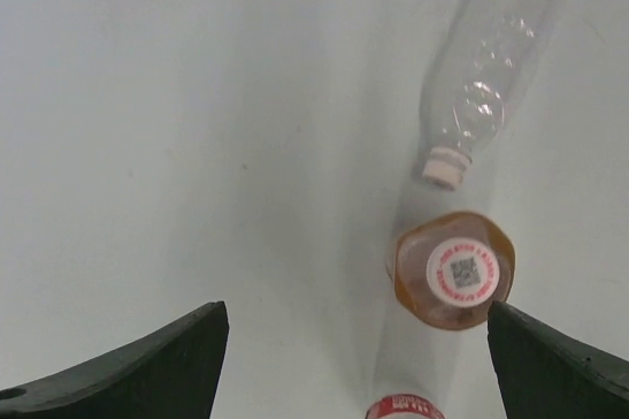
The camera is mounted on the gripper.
Input: Give your best guess for how wide the white cap is. Tell me briefly.
Output: Something like 2.8 cm.
Input: what is distance of the white cap to the camera
Tell me briefly.
Output: About 33.4 cm from the camera.
Input: Give me the depth of the bottle near <477, 82>. Tell me briefly.
Output: Depth: 32.8 cm.
